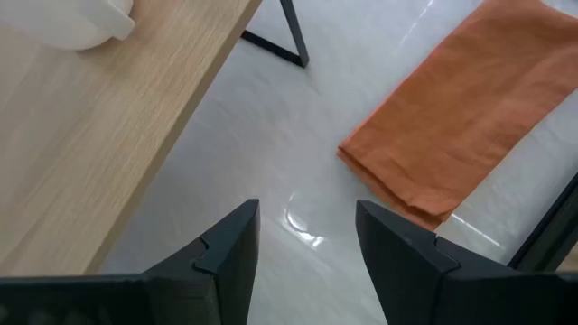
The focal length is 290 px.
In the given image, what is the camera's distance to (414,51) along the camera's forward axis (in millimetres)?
299

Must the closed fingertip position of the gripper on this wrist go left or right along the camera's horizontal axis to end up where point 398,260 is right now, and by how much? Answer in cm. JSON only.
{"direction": "right", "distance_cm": 1.9}

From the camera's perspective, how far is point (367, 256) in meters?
0.10

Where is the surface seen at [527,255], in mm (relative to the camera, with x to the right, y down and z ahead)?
(201, 79, 242)

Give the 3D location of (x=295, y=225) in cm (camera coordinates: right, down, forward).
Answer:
(0.8, 6.5, 29.9)

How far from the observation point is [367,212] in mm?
99

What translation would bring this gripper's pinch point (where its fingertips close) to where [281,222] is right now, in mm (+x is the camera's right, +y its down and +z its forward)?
(-18, 44, 194)

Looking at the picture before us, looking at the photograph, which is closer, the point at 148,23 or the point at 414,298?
the point at 414,298

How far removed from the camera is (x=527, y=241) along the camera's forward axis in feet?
0.82

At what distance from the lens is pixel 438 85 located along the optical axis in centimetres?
27.7

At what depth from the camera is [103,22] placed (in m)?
0.15

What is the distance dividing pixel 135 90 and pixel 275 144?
155mm

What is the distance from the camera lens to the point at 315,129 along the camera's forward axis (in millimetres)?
309

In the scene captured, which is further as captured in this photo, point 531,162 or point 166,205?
point 166,205

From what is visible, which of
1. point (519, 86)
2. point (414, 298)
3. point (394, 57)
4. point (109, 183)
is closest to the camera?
point (414, 298)

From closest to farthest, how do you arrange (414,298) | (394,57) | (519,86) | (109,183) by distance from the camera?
1. (414,298)
2. (109,183)
3. (519,86)
4. (394,57)

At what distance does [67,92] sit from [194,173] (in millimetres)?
152

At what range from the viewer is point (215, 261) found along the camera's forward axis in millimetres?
61

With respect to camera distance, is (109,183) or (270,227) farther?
(270,227)

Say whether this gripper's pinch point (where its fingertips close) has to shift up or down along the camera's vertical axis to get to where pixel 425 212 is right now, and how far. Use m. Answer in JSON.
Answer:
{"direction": "down", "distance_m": 0.025}

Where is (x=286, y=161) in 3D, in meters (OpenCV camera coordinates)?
(-0.002, -0.001, 0.311)

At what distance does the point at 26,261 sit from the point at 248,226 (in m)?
0.20

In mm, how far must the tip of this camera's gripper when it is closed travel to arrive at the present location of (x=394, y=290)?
38

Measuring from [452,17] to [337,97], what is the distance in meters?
0.14

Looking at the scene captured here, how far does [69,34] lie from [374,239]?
0.21 metres

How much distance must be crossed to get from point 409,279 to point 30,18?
0.22m

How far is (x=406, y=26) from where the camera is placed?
0.998ft
